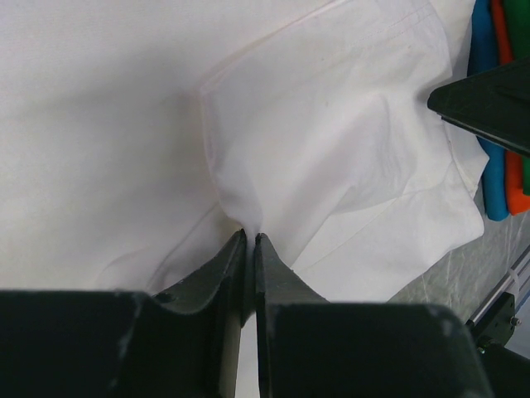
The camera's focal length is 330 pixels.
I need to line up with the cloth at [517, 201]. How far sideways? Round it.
25 cm right
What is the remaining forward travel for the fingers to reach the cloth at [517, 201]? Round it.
~12 cm
